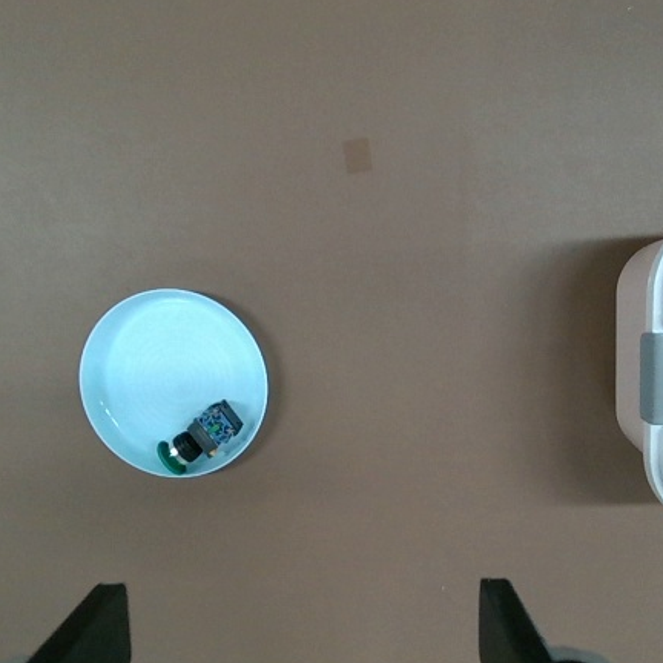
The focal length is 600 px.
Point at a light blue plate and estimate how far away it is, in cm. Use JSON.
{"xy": [168, 353], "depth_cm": 58.1}
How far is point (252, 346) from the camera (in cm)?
56.4
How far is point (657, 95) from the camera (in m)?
0.518
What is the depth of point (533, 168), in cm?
53.4
